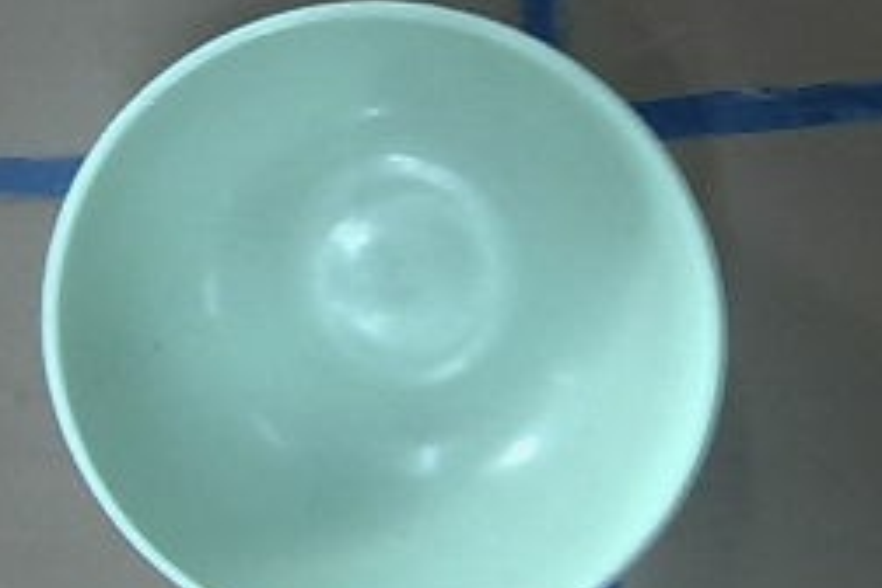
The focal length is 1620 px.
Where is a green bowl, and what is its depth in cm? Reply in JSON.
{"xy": [390, 327], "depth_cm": 37.1}
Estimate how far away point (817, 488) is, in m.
0.393
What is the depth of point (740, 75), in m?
0.373
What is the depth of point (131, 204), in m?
0.329
